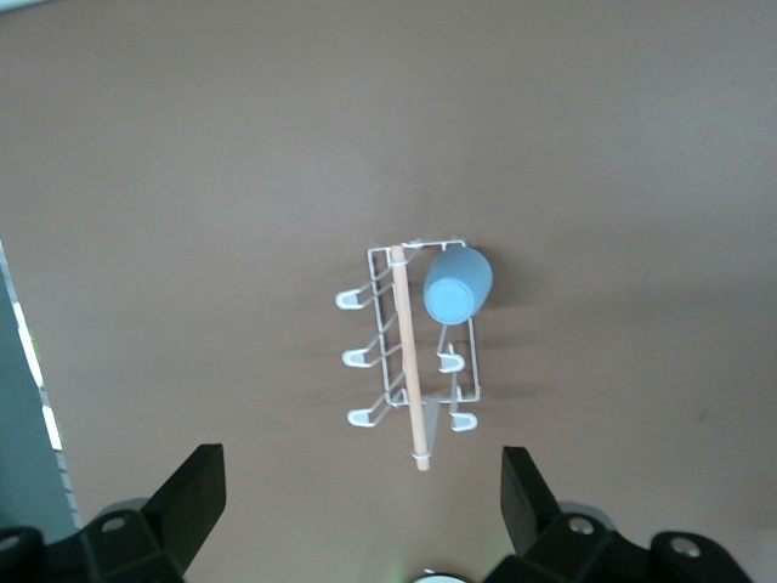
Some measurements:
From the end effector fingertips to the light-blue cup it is 34.5 cm.
